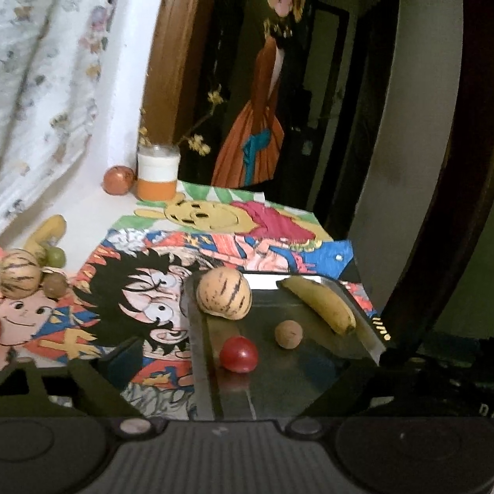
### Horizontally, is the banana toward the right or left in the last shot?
Left.

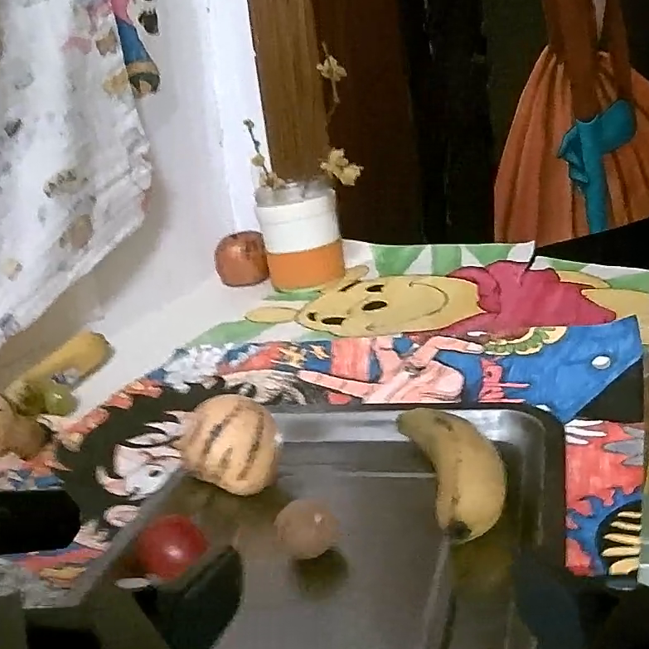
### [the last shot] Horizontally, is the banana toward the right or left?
Right.

